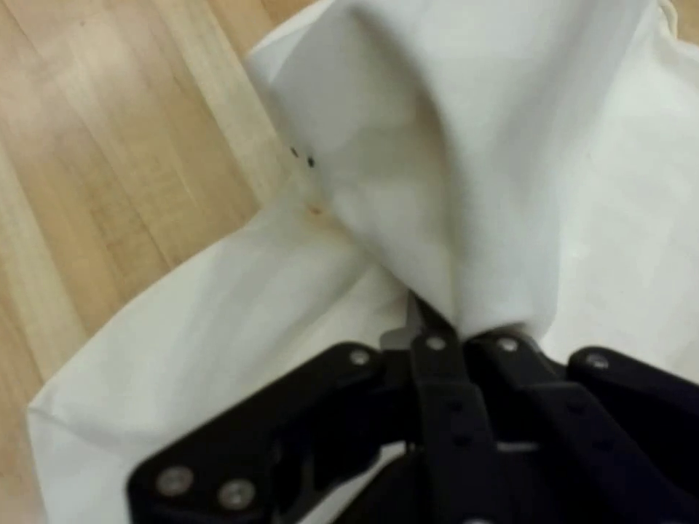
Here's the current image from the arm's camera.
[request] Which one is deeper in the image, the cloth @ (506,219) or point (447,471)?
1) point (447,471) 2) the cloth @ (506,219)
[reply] 2
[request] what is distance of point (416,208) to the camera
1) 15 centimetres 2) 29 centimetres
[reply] 1
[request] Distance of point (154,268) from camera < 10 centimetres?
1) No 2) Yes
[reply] 1
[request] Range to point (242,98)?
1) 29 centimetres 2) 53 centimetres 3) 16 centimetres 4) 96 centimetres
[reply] 1
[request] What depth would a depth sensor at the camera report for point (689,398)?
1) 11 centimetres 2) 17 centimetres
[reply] 1
